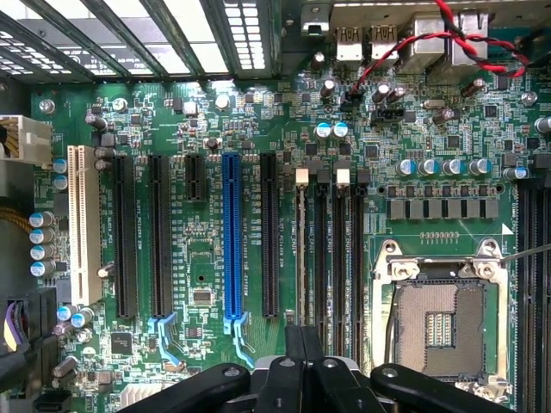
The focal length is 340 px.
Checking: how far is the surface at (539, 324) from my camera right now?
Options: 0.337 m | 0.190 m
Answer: 0.190 m
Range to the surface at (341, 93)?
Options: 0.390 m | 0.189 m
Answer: 0.189 m
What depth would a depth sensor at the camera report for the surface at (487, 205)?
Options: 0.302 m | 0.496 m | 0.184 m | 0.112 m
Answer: 0.184 m
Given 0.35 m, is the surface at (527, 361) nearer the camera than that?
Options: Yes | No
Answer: Yes
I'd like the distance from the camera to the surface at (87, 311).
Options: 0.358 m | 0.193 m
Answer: 0.193 m
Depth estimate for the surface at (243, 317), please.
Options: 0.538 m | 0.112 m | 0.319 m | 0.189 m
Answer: 0.189 m
